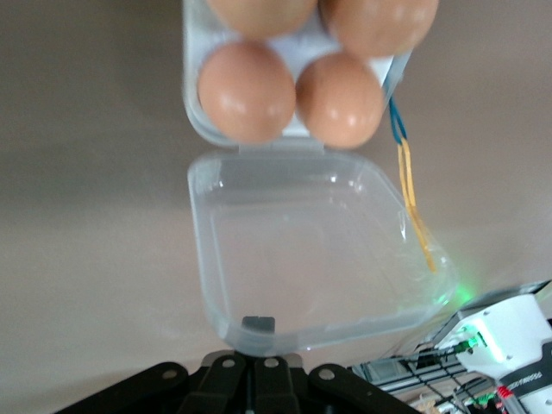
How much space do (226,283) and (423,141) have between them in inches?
7.40

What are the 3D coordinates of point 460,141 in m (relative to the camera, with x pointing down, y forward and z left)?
(-0.057, 0.269, -0.147)

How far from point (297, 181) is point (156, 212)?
0.11 m

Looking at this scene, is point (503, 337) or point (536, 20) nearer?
point (536, 20)

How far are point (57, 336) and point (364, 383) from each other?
0.35 metres

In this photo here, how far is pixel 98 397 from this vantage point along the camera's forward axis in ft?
0.32

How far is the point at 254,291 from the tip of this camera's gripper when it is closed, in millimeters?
23

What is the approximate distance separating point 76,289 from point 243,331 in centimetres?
22.8

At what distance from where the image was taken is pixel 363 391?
0.330 ft

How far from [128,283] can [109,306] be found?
0.04 metres

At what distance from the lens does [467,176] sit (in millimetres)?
311

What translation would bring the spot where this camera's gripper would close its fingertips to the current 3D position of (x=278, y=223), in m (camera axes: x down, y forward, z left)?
(-0.054, 0.046, -0.010)

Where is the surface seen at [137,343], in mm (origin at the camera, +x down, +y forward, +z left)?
(158, 394, 167)

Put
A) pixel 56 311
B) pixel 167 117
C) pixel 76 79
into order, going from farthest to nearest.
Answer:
1. pixel 56 311
2. pixel 167 117
3. pixel 76 79

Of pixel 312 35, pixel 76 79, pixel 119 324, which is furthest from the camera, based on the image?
pixel 119 324

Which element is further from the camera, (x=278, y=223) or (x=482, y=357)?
(x=482, y=357)

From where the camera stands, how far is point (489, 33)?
0.665 feet

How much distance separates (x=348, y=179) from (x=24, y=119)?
18.6 cm

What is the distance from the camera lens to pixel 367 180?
21.6 cm

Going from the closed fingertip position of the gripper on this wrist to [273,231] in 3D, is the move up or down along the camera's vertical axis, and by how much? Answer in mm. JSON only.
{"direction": "up", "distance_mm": 49}

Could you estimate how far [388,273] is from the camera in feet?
0.62

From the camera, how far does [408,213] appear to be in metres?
0.19

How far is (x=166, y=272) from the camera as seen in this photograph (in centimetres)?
30.3

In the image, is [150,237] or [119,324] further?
[119,324]

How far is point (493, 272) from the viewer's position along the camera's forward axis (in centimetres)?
53.8

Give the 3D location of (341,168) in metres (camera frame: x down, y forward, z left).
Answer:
(-0.027, 0.217, -0.040)

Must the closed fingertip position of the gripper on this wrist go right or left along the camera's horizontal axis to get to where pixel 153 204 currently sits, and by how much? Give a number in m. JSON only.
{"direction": "left", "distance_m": 0.079}
